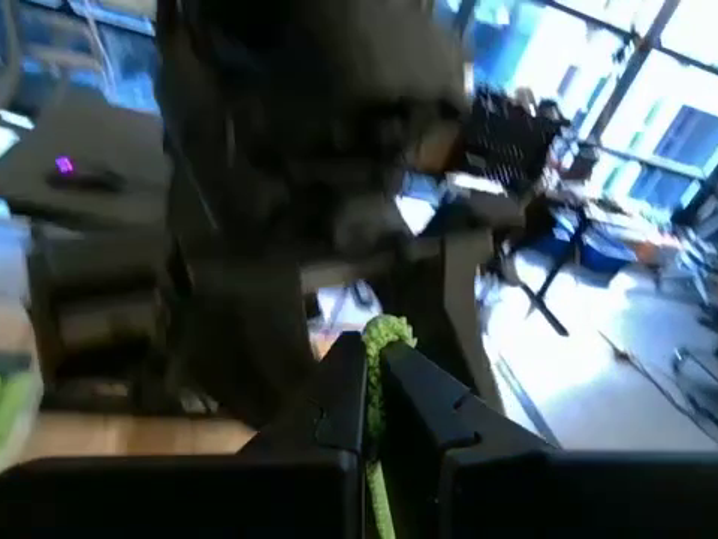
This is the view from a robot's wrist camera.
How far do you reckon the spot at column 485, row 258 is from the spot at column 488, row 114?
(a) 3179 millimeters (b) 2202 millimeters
(b)
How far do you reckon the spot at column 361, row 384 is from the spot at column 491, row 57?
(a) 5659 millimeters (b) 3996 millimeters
(b)
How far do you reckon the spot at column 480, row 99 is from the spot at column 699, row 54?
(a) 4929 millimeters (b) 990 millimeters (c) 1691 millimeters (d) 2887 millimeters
(d)
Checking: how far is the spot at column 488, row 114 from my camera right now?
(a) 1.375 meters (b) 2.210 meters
(b)
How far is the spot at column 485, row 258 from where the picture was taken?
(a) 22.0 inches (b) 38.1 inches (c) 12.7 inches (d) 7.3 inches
(d)
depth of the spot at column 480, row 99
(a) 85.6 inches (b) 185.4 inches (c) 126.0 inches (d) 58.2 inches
(a)
